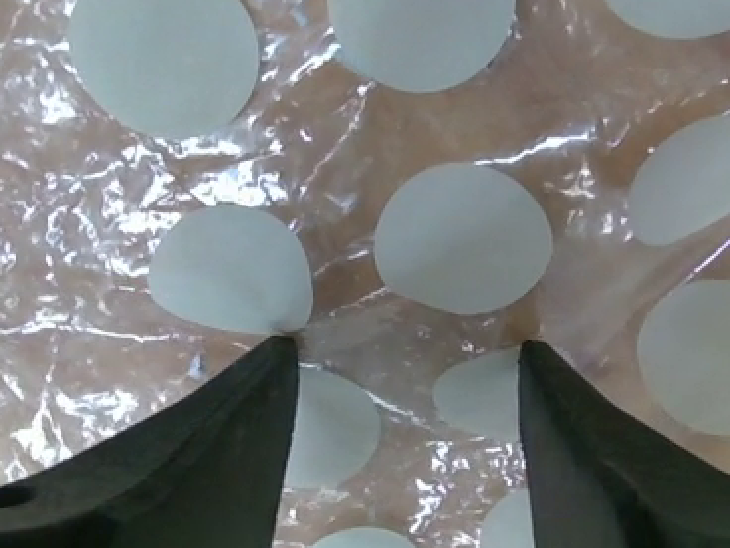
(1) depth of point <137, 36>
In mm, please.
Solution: 128 mm.
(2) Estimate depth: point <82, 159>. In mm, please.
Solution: 137 mm.
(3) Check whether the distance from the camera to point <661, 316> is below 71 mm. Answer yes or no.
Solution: No.
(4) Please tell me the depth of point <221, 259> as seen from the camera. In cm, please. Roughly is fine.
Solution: 15 cm.
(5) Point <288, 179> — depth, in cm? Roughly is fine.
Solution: 14 cm.
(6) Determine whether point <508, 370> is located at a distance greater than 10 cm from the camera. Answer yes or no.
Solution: Yes.
